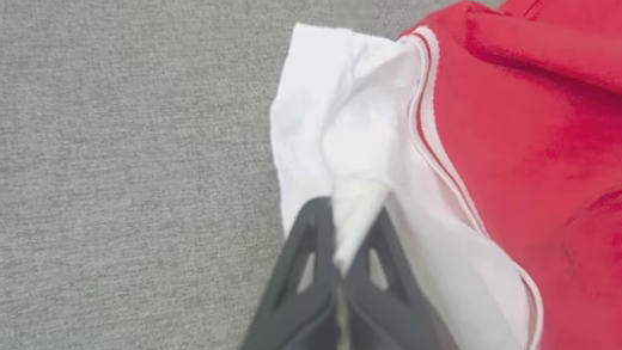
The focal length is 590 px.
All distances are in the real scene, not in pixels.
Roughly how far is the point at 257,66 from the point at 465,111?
8.7 centimetres

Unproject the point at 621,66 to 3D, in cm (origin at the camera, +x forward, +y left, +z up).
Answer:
(24.4, -13.6, 4.8)

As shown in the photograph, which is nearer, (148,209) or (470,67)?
(148,209)

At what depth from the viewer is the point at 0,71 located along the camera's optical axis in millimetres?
225

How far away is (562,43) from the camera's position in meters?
0.244

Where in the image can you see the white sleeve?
(335,105)

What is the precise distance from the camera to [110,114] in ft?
0.729

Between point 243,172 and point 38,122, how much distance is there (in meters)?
0.074

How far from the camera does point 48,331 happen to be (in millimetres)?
185

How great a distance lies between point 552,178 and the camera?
0.756 ft

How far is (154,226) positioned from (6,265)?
0.149ft

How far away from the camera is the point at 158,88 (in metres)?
0.230

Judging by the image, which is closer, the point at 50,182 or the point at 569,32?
the point at 50,182

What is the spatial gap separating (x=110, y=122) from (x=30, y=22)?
0.058m

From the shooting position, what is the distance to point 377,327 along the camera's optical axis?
7.4cm

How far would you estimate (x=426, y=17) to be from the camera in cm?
26.6

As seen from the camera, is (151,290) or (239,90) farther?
(239,90)

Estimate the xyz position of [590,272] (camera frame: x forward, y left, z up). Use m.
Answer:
(0.217, -0.108, -0.038)
